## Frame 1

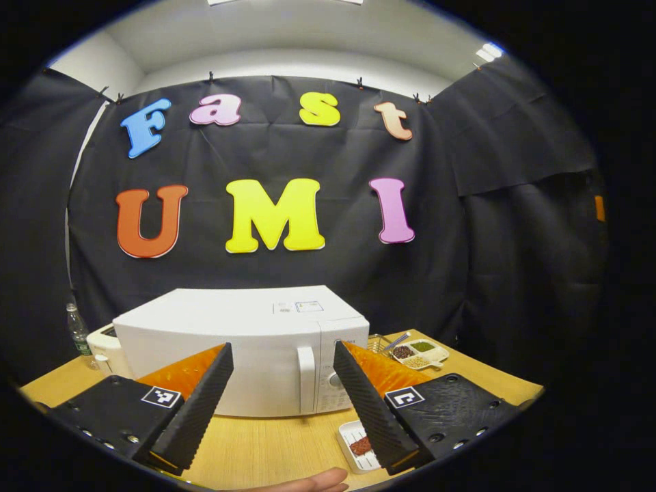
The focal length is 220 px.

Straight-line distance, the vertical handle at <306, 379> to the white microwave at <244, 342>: 4.4 inches.
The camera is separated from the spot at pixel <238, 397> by 9.4 inches.
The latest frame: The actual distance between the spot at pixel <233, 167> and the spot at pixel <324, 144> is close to 14.6 inches.
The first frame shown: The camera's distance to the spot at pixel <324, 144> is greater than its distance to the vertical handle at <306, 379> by 20.7 inches.
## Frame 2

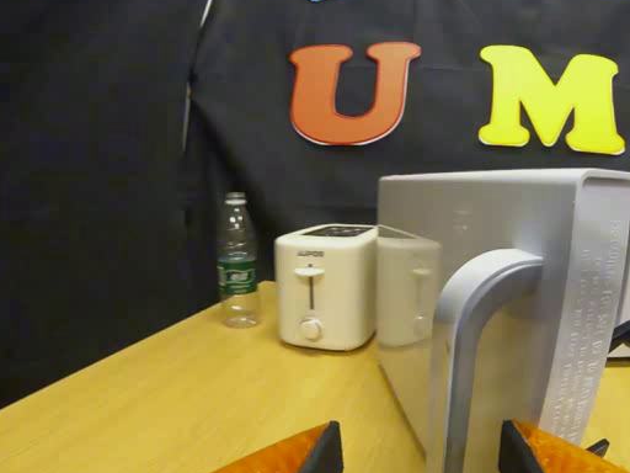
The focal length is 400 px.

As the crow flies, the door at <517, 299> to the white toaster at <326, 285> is 13.4 inches.
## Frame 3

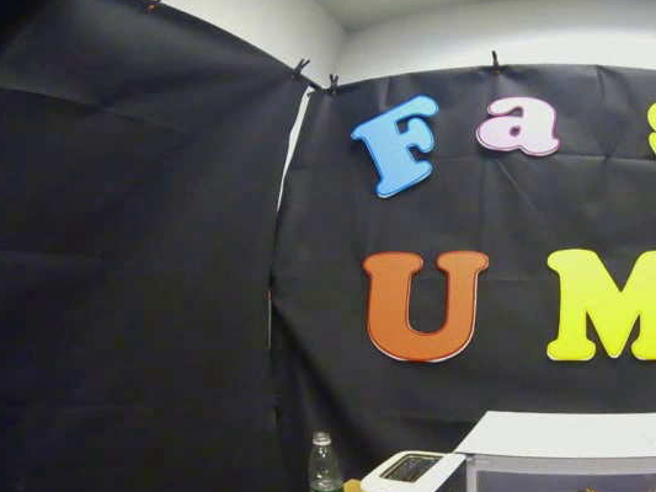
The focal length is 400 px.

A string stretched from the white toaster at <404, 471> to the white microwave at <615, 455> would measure 12.4 inches.
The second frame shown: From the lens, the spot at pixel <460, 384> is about 4.6 inches away.
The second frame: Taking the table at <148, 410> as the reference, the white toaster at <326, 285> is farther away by 5.1 inches.
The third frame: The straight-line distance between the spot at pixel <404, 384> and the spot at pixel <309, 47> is 55.0 inches.
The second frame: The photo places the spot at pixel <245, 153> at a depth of 34.7 inches.
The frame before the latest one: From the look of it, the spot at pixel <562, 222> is 4.0 inches from the camera.
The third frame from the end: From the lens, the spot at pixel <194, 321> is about 10.2 inches away.
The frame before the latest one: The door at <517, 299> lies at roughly 4.7 inches from the camera.
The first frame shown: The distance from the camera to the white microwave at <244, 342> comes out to 9.4 inches.
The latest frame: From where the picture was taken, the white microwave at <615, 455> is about 11.2 inches away.
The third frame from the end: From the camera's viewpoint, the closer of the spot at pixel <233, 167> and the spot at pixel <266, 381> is the spot at pixel <266, 381>.
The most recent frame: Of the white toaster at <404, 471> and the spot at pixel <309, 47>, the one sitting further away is the spot at pixel <309, 47>.
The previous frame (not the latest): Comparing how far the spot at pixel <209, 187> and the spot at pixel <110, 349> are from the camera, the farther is the spot at pixel <209, 187>.
